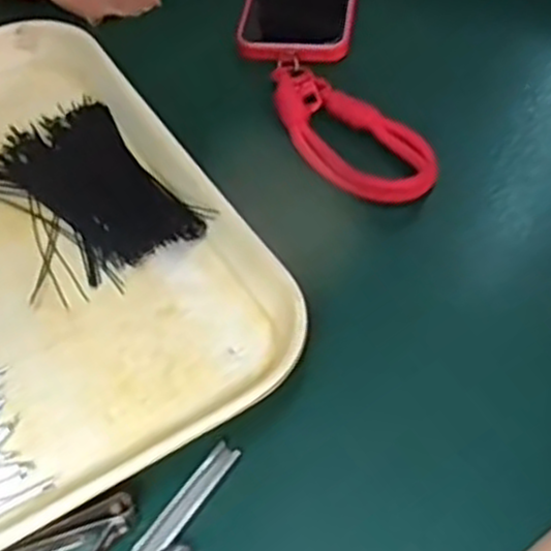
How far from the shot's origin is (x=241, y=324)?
370 millimetres

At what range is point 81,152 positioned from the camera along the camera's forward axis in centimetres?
44.6

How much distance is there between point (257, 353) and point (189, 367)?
0.031 meters

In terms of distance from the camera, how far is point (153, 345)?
1.207 feet

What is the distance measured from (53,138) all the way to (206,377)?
18.2 centimetres

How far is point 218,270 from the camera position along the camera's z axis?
1.282 ft

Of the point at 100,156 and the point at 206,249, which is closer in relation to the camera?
the point at 206,249

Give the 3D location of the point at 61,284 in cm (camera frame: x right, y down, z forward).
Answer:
(-10.3, 0.5, 39.3)

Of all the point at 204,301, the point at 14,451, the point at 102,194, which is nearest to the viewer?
the point at 14,451

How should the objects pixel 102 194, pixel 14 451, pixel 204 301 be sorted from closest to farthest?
1. pixel 14 451
2. pixel 204 301
3. pixel 102 194

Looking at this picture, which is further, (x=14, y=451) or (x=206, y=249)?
(x=206, y=249)

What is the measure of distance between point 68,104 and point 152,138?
64mm

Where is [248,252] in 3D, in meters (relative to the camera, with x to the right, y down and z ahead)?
(-0.012, -0.010, 0.379)

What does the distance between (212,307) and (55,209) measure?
108 millimetres

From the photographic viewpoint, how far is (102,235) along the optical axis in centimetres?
41.0

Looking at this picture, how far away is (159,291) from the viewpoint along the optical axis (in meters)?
0.387

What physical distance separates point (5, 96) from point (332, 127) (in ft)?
0.623

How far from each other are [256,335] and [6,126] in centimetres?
20.4

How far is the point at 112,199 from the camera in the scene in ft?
1.389

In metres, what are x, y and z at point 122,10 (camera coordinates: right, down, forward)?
(-0.099, -0.171, 0.536)

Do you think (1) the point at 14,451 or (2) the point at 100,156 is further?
(2) the point at 100,156

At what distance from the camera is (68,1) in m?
0.543

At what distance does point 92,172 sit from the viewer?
436 mm
